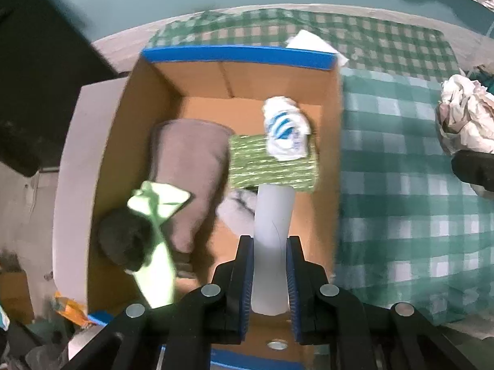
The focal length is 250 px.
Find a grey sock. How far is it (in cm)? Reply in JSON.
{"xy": [236, 210], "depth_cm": 25.5}
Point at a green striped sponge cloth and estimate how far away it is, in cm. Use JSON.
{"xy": [269, 169], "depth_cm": 29.8}
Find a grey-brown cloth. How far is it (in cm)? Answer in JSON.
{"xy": [188, 165], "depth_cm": 28.1}
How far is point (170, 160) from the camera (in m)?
0.285
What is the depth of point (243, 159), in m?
0.305
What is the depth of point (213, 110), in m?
0.336
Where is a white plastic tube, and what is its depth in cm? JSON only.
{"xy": [272, 242], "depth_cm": 12.1}
